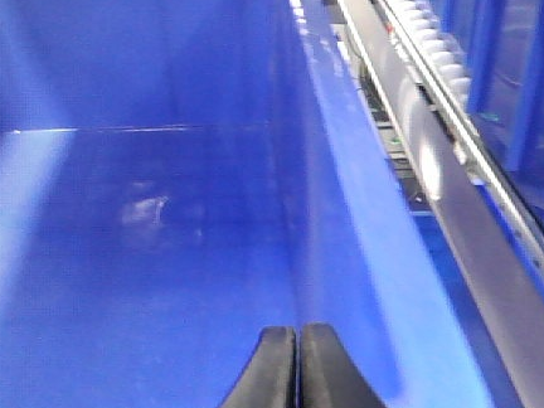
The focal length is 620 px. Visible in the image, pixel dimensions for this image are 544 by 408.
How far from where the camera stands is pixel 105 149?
1.835ft

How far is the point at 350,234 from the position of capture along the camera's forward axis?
0.198m

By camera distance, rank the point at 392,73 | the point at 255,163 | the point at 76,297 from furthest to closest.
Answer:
the point at 392,73
the point at 255,163
the point at 76,297

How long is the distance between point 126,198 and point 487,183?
0.308 meters

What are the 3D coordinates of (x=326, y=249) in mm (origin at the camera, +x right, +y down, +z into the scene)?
(23, 19, 257)

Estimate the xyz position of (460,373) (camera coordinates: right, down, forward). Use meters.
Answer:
(0.043, 0.038, 0.139)

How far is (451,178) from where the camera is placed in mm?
471

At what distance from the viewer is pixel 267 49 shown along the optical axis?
1.801 feet

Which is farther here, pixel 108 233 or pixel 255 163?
pixel 255 163

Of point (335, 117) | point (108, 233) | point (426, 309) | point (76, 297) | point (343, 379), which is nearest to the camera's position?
point (343, 379)

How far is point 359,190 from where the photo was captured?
0.203 meters

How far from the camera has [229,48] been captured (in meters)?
0.549

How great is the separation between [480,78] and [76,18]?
0.361 m

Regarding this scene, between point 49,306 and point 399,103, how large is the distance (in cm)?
35.1

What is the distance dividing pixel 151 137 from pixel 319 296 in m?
0.337

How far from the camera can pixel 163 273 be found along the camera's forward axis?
0.420m

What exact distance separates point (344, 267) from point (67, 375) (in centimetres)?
20.7

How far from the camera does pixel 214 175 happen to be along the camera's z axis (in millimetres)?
520

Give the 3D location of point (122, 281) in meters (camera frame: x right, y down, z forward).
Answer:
(-0.098, 0.051, 0.415)

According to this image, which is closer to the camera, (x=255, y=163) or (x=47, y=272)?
(x=47, y=272)

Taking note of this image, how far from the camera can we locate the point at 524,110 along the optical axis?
47.8 cm

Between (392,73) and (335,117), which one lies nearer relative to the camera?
(335,117)
